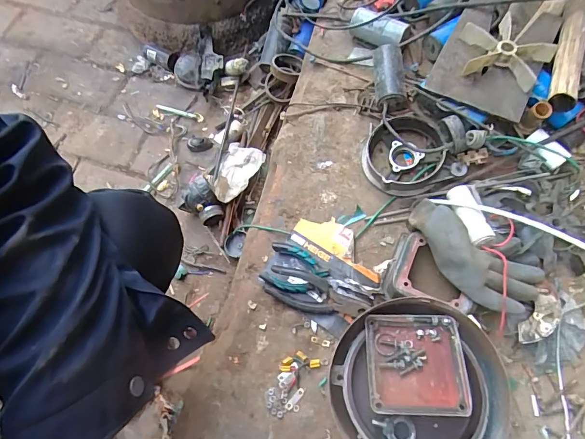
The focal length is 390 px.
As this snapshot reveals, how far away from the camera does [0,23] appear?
3.772 feet

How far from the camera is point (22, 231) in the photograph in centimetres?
24.7

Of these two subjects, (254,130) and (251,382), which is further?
(254,130)

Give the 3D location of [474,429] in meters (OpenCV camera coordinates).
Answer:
(0.205, 0.236, 0.433)

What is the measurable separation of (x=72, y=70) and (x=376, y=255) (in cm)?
95.5

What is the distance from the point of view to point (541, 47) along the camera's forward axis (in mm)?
592

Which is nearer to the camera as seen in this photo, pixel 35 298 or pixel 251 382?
pixel 35 298

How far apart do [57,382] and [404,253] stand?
43.1 cm

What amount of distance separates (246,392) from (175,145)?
590 mm

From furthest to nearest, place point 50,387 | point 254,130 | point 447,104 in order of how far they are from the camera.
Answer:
point 254,130 → point 447,104 → point 50,387

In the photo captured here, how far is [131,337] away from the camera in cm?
29.2

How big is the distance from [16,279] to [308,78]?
63.2 cm

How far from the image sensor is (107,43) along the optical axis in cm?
106.7

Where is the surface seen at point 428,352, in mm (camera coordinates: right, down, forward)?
(165, 161, 466)

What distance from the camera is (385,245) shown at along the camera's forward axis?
0.60 meters

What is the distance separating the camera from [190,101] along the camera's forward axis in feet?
3.10

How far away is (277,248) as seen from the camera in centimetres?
59.2

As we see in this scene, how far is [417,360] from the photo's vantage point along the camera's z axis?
455 millimetres

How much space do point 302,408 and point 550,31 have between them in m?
0.70

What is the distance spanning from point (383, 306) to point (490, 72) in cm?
41.3

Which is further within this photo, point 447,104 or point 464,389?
point 447,104

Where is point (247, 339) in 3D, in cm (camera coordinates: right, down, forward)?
(-6.5, 17.4, 56.0)

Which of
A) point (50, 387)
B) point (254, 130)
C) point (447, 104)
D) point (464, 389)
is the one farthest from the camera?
point (254, 130)
